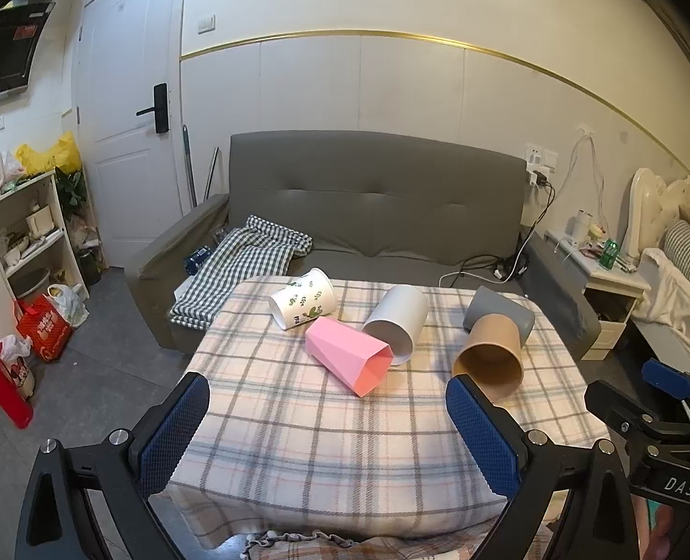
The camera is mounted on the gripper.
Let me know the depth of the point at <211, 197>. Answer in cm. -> About 111.3 centimeters.
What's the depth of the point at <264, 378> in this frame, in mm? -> About 330 millimeters.
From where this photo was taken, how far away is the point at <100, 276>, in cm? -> About 142.7 centimeters.
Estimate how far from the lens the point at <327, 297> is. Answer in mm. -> About 406 millimeters.
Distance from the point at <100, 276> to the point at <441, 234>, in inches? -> About 79.8 inches.
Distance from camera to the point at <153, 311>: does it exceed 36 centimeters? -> Yes.
